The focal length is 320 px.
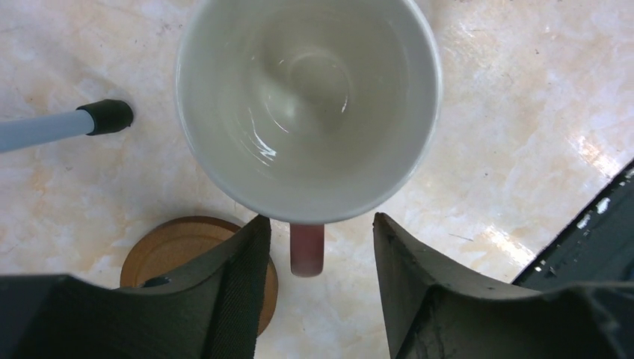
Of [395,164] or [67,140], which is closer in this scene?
[395,164]

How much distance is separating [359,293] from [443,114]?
5.64 inches

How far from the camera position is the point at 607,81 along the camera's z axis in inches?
8.30

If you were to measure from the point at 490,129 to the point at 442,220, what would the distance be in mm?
71

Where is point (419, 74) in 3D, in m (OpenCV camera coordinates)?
(0.031, -0.033, 0.102)

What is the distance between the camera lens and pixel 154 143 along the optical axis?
0.686 ft

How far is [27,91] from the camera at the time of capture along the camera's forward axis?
198 mm

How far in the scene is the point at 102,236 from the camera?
225mm

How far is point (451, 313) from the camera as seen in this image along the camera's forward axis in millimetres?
62

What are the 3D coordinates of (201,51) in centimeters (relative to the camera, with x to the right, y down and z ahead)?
(-3.5, -3.7, 9.3)

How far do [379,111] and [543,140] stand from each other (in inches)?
6.41

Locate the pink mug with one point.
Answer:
[306, 105]

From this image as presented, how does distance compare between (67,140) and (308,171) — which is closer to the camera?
(308,171)

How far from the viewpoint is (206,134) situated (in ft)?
0.328

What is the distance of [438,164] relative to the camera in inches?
8.70

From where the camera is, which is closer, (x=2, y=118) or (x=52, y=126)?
(x=52, y=126)

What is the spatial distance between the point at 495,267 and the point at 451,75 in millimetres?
147

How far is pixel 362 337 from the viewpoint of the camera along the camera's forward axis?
0.842ft
